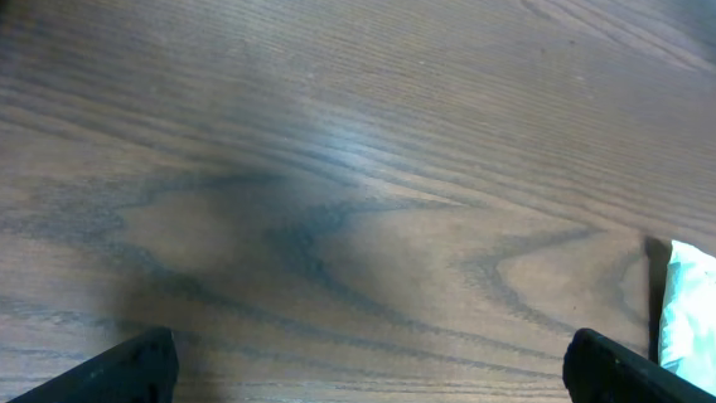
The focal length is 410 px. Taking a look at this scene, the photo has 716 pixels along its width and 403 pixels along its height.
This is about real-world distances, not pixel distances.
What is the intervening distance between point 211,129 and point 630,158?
30.4 centimetres

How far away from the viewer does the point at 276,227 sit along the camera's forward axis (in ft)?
0.67

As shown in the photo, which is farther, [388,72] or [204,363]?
[388,72]

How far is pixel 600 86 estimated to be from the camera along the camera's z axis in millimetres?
328

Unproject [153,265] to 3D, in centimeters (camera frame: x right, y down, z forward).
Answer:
(-9.0, 2.8, 18.1)

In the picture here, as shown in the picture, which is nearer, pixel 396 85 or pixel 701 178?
pixel 396 85

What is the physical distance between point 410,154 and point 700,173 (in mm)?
273

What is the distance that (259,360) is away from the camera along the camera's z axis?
0.599ft

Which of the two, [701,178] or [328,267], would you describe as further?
[701,178]

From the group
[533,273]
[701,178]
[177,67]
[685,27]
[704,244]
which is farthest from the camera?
[685,27]

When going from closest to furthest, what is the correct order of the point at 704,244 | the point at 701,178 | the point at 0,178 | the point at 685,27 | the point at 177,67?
the point at 0,178 < the point at 177,67 < the point at 704,244 < the point at 701,178 < the point at 685,27

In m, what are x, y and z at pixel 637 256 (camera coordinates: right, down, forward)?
(0.196, 0.039, 0.280)

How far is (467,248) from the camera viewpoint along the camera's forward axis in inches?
9.32

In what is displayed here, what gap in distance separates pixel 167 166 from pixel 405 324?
0.14m

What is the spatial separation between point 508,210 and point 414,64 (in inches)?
4.45

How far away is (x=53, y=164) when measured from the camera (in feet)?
0.60

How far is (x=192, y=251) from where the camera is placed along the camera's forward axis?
188 millimetres

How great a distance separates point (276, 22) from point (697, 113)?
378 mm

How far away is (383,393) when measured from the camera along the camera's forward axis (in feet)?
0.64

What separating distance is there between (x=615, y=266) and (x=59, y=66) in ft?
1.12

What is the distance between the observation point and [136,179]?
19.1 cm

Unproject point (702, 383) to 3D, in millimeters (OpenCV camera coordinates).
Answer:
(204, 108, 233)

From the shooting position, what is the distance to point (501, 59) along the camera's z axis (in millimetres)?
298
